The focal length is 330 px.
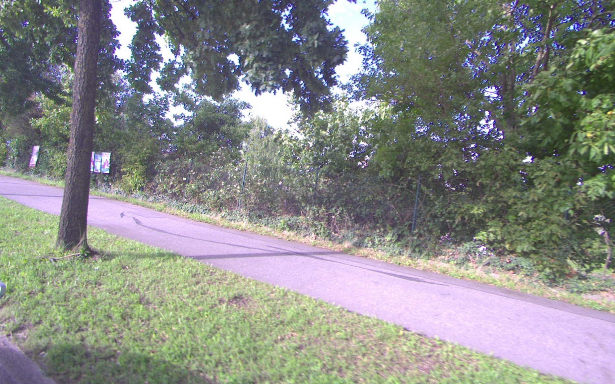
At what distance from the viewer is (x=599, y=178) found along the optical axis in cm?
546

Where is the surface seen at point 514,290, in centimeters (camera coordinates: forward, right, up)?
(574, 370, -169)

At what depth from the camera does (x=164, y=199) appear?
12292mm

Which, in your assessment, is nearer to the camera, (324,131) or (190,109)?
(324,131)

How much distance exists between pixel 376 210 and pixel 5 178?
66.2ft

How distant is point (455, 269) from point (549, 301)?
1580 millimetres

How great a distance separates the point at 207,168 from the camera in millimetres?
11574

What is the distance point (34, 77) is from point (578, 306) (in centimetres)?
1685

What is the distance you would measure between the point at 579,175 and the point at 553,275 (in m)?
1.81

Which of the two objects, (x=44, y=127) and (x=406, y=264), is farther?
(x=44, y=127)

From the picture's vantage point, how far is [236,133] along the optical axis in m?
13.6

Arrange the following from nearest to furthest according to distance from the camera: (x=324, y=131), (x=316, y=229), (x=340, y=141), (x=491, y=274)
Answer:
(x=491, y=274) < (x=316, y=229) < (x=340, y=141) < (x=324, y=131)

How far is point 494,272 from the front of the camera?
6.25m

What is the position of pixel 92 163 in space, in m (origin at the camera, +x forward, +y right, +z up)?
(5.10, -3.31, 0.41)

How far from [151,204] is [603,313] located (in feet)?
41.4

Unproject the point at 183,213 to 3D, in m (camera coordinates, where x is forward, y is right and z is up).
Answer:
(10.86, -4.10, -0.70)

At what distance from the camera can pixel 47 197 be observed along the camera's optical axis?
1178 cm

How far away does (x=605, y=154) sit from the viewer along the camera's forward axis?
508 cm

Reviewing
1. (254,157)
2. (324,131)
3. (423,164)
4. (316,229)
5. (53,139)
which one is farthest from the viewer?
(254,157)

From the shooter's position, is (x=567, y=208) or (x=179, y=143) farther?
(x=179, y=143)

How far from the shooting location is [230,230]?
9.11 metres

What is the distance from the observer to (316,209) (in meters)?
8.55

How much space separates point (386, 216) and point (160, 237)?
5.24 meters
